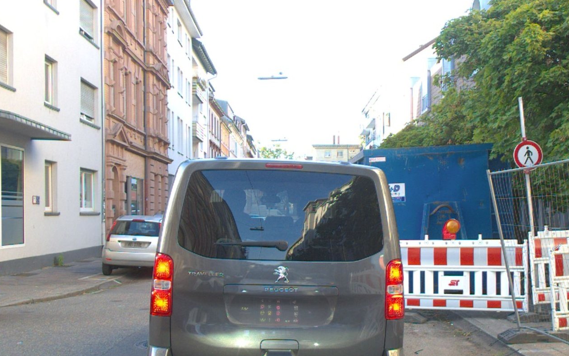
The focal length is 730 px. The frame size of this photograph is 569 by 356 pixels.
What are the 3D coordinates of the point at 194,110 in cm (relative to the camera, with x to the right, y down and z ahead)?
(-669, -478, 5502)

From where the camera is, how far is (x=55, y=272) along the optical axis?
63.4 ft

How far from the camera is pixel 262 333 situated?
4.87 m

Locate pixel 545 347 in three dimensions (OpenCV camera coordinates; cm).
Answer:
(294, 182, 794)

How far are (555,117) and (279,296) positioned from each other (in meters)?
7.76

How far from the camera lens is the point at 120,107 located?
29.0m

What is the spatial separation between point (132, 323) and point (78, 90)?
49.5ft

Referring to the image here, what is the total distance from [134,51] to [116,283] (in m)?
17.1

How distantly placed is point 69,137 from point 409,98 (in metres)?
42.2

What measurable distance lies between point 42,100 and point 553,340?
1619cm

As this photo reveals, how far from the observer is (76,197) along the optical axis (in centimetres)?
2345

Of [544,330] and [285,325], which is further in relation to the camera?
[544,330]

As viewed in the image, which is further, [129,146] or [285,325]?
[129,146]

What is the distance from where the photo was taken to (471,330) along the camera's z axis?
9846 mm

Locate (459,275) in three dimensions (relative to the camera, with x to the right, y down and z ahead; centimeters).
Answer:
(295, 157, 1209)

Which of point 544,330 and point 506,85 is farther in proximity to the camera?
point 506,85

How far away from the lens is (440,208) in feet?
37.6

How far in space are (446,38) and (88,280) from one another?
9.57 metres

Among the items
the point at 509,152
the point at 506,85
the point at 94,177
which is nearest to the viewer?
the point at 506,85

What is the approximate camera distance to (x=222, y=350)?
484cm

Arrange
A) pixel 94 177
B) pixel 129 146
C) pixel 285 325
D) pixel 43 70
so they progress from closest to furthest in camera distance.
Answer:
1. pixel 285 325
2. pixel 43 70
3. pixel 94 177
4. pixel 129 146

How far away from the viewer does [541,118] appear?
474 inches

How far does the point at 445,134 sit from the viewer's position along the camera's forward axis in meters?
19.2
